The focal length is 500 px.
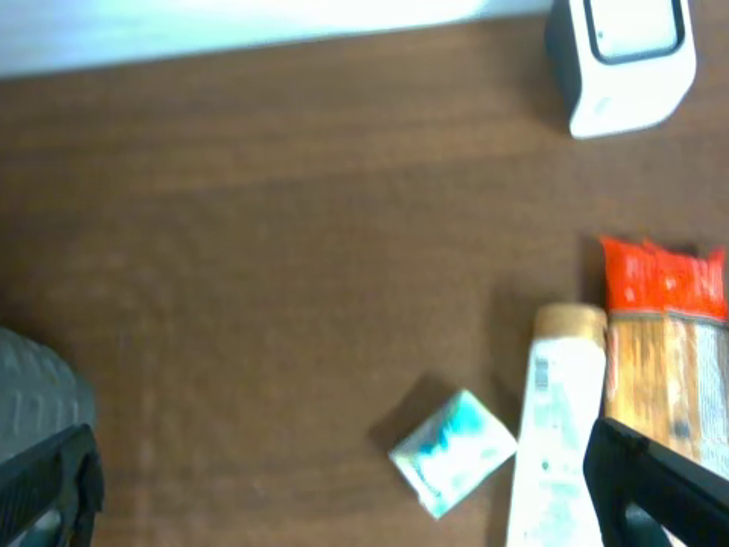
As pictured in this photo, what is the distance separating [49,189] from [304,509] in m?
0.367

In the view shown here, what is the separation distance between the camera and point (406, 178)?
44.0cm

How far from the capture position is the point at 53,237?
17.04 inches

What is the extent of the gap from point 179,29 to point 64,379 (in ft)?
1.095

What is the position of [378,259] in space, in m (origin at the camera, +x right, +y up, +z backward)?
(0.012, 0.012, -0.418)

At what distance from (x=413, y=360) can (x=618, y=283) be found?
0.166m

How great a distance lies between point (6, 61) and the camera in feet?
1.559

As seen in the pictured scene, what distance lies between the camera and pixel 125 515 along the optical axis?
0.361 metres

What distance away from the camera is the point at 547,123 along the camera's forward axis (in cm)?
45.2

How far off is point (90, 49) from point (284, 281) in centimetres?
31.0

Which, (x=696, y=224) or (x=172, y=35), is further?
(x=172, y=35)

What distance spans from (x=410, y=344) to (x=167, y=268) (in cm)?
21.7

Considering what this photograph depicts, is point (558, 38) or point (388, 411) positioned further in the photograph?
point (558, 38)

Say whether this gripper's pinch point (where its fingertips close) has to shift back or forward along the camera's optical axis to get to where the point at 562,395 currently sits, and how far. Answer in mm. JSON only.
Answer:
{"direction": "forward", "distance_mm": 247}

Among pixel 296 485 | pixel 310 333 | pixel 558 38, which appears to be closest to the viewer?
pixel 296 485

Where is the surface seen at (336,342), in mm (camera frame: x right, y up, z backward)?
(-23, -56, -397)

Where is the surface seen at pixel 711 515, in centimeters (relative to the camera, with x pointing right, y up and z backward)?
(4.5, -3.1, -6.5)

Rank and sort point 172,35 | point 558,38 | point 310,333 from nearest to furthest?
point 310,333 < point 558,38 < point 172,35

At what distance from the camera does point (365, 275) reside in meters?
0.413

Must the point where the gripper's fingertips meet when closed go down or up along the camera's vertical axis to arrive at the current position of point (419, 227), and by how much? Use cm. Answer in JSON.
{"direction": "up", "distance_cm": 7.4}

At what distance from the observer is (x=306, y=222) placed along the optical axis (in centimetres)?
43.0

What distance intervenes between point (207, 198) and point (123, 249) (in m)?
0.086

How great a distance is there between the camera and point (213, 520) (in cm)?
35.9

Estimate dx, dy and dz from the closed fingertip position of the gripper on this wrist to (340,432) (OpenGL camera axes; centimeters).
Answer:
(-1.4, -8.7, -28.1)

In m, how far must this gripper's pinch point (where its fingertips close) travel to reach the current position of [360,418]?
0.294

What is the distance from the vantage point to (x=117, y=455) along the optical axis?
375 millimetres

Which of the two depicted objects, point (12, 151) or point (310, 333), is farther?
point (12, 151)
